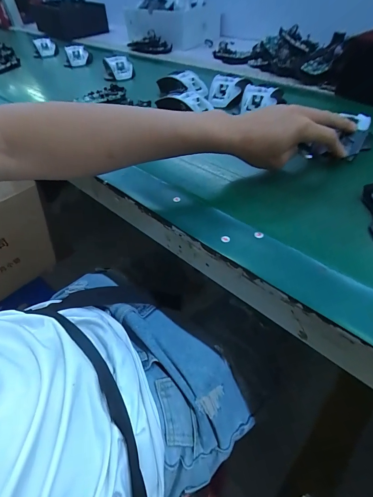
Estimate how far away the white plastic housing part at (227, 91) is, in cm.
52.1
